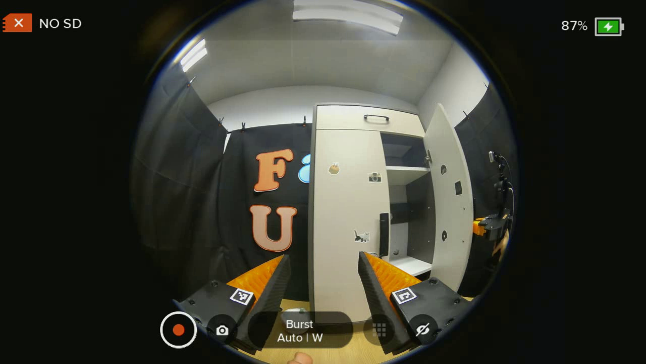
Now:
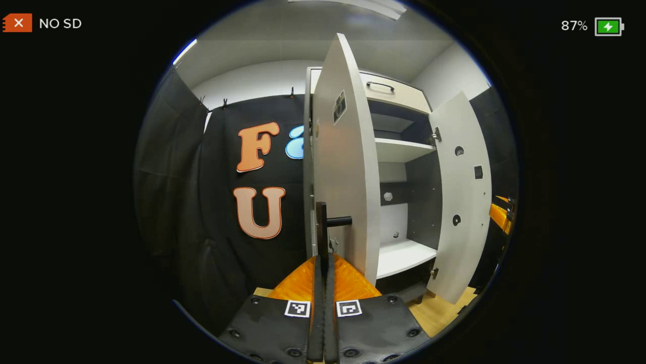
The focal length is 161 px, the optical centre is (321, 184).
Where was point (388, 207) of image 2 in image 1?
[395, 221]
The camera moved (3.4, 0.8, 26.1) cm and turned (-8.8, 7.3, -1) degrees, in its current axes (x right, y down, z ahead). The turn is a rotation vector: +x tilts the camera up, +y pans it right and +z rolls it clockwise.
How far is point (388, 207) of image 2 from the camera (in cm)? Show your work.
In image 1: (395, 221)
Lens distortion: too large to triangulate
Depth: about 54.2 cm
